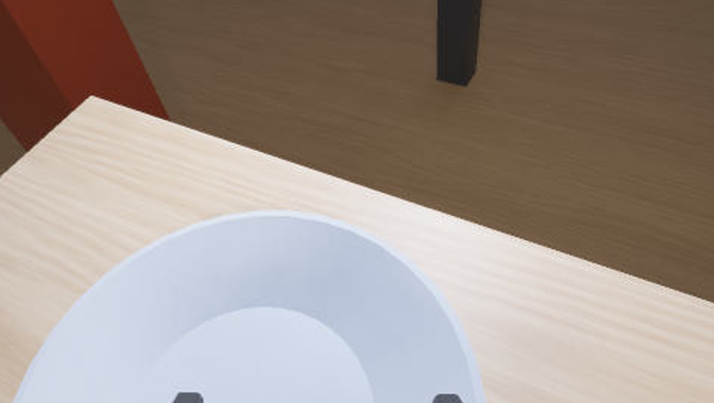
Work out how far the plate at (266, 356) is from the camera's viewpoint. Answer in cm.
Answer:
around 21.5 centimetres
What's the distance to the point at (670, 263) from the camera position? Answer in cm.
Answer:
around 117.3 centimetres
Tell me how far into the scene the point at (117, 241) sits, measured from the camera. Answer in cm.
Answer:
around 26.6 centimetres
